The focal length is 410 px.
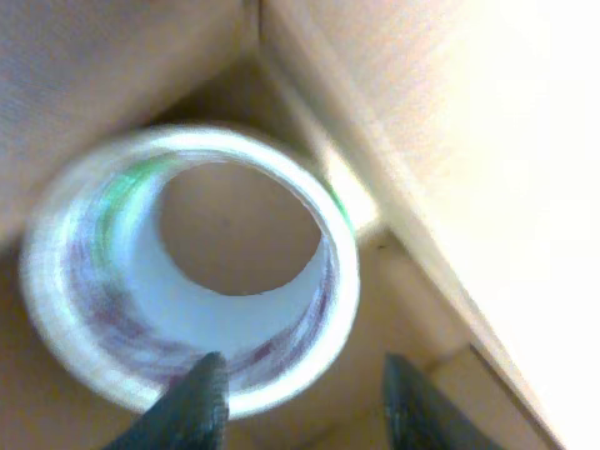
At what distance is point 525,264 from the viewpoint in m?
0.225

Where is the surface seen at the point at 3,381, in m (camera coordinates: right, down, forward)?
(-0.162, 0.085, 0.222)

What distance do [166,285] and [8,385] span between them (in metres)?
0.111

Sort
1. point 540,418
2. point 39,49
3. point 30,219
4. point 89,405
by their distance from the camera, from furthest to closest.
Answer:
point 540,418
point 89,405
point 30,219
point 39,49

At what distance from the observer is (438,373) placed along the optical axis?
0.241 meters

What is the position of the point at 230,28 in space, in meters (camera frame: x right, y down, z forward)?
(-0.031, -0.088, 0.180)

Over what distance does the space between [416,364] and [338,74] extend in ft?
0.553

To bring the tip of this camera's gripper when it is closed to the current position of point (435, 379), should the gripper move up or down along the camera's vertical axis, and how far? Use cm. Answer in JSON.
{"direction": "down", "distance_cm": 5.8}

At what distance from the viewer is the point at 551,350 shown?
24.3 cm

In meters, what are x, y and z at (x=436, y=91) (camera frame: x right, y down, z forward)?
(0.066, -0.064, 0.194)

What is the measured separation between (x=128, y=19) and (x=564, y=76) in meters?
0.207

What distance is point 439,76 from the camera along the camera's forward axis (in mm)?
192

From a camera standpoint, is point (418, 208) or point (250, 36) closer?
point (250, 36)

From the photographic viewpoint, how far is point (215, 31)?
0.180m

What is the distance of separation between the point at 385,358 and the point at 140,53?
20.3 centimetres

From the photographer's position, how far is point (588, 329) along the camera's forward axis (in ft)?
0.788

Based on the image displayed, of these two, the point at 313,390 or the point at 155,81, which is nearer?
the point at 155,81

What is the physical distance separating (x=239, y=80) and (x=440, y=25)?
0.097 m

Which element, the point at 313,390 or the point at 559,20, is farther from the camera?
the point at 313,390

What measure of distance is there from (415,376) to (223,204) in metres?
0.144

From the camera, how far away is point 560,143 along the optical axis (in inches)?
8.11

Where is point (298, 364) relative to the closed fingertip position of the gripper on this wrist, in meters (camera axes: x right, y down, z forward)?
(-0.002, 0.017, 0.054)

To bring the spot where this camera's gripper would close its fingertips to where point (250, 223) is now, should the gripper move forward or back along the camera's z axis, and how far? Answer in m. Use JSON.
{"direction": "forward", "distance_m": 0.112}

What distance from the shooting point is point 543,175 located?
0.690 feet

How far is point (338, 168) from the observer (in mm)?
201

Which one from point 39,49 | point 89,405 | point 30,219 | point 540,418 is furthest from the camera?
point 540,418

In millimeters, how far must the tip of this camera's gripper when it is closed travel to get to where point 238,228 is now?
121
